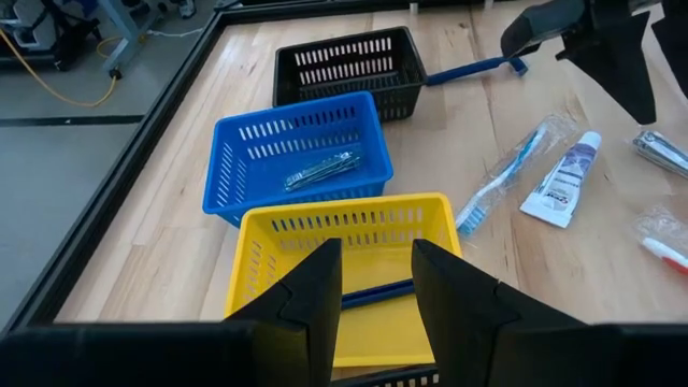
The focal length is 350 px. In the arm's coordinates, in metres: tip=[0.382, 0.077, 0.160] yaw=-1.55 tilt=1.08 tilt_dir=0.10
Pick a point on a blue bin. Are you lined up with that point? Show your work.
Blue bin: pixel (271, 141)
Spot straight below the gripper: (395, 362)
Offset right in the picture: about -0.106 m
Offset up in the picture: about 0.222 m
Picture right, in the arm's axes = (cos(yaw), sin(yaw)) = (cos(-1.55), sin(-1.55)) = (0.021, -1.000)
Picture up, in the arm's axes = (-sin(yaw), cos(yaw)) = (1.000, 0.021)
Move = offset right * picture right + offset up * picture up = -0.106 * (0.021, -1.000) + 0.222 * (1.000, 0.021) = (0.220, 0.111) m
Target = tip + move = (0.382, 0.077) + (0.220, 0.111) = (0.602, 0.188) m
Length of the move = sqrt(0.220^2 + 0.111^2) = 0.246 m
Lined up (within 0.02 m)? 0.246 >= 0.02, so no
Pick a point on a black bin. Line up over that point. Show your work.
Black bin: pixel (369, 60)
Spot straight below the gripper: (395, 362)
Offset right in the picture: about 0.001 m
Offset up in the picture: about 0.342 m
Picture right, in the arm's axes = (cos(yaw), sin(yaw)) = (cos(-1.55), sin(-1.55)) = (0.021, -1.000)
Picture up, in the arm's axes = (-sin(yaw), cos(yaw)) = (1.000, 0.021)
Move = offset right * picture right + offset up * picture up = 0.001 * (0.021, -1.000) + 0.342 * (1.000, 0.021) = (0.342, 0.006) m
Target = tip + move = (0.382, 0.077) + (0.342, 0.006) = (0.724, 0.083) m
Length of the move = sqrt(0.342^2 + 0.006^2) = 0.342 m
Lined up already (within 0.02 m)? 0.342 >= 0.02, so no
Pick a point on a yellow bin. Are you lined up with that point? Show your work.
Yellow bin: pixel (378, 224)
Spot straight below the gripper: (395, 362)
Offset right in the picture: about -0.004 m
Offset up in the picture: about 0.103 m
Picture right, in the arm's axes = (cos(yaw), sin(yaw)) = (cos(-1.55), sin(-1.55)) = (0.021, -1.000)
Picture up, in the arm's axes = (-sin(yaw), cos(yaw)) = (1.000, 0.021)
Move = offset right * picture right + offset up * picture up = -0.004 * (0.021, -1.000) + 0.103 * (1.000, 0.021) = (0.103, 0.006) m
Target = tip + move = (0.382, 0.077) + (0.103, 0.006) = (0.485, 0.083) m
Length of the move = sqrt(0.103^2 + 0.006^2) = 0.103 m
Lined up (within 0.02 m)? 0.103 >= 0.02, so no
